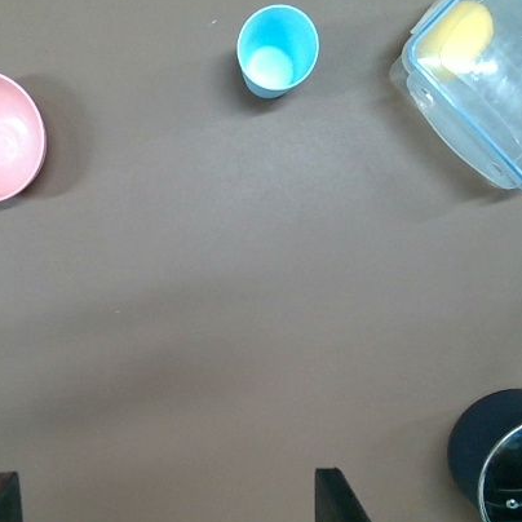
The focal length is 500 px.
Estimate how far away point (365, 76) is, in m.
0.544
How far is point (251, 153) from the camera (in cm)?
56.2
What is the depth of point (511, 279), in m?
0.572
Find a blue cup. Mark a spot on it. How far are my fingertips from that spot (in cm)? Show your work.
Where the fingertips would meet: at (170, 476), depth ≈ 16.4 cm
Blue cup: at (279, 36), depth ≈ 52.1 cm
Forward = object depth - fingertip depth = 52.1 - 16.4 = 35.7 cm
Right of the fingertips ≈ 9.1 cm
Down from the fingertips ≈ -33.0 cm
Total distance = sqrt(forward^2 + right^2 + down^2) = sqrt(35.7^2 + 9.1^2 + (-33.0)^2) = 49.5 cm
